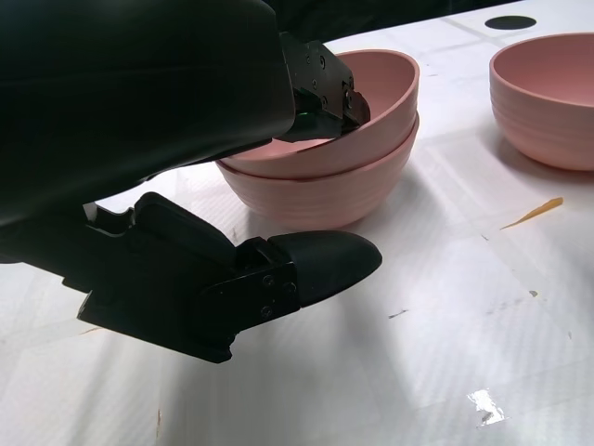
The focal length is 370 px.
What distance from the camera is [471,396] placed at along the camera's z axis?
0.145 meters

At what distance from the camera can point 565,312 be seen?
0.547 feet

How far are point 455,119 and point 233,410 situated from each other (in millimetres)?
279

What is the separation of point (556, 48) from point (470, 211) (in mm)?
157

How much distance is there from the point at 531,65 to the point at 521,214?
0.134 metres

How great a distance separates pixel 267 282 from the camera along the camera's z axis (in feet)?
0.343

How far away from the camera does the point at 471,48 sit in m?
0.430

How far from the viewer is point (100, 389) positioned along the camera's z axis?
0.168 m

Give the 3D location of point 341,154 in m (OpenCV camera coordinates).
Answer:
(0.018, -0.031, 0.167)

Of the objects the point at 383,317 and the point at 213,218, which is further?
the point at 213,218

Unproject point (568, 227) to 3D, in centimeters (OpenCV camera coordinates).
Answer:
(15.0, 0.2, 20.5)

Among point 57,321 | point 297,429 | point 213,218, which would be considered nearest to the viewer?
point 297,429

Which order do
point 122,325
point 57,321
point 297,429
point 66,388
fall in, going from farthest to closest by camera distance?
1. point 57,321
2. point 66,388
3. point 297,429
4. point 122,325

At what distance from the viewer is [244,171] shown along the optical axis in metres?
0.182

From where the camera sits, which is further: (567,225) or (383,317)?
(567,225)

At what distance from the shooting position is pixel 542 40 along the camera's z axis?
0.268 m

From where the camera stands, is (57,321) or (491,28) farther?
(491,28)

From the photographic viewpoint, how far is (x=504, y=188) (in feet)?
0.777

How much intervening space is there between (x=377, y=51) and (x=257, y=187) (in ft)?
0.393

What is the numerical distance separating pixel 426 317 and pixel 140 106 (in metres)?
0.156

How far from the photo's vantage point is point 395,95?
228 millimetres

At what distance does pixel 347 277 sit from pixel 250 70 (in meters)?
0.069

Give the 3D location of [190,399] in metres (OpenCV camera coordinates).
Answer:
(-0.049, 0.077, 0.159)
